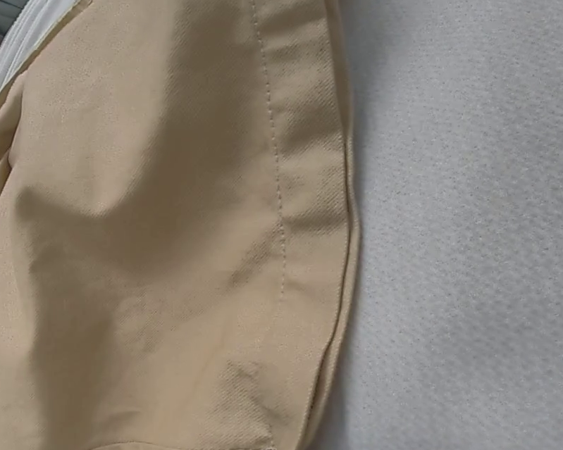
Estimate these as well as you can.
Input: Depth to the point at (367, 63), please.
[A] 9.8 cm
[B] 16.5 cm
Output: [A] 9.8 cm
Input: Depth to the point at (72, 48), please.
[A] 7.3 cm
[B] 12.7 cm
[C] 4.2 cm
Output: [B] 12.7 cm
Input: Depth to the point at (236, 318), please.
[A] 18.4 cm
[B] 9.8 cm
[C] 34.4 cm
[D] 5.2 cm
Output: [B] 9.8 cm
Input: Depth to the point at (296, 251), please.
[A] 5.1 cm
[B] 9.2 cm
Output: [B] 9.2 cm
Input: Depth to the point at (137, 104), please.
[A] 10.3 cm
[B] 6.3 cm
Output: [A] 10.3 cm
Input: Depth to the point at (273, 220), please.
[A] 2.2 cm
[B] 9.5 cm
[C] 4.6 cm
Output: [B] 9.5 cm
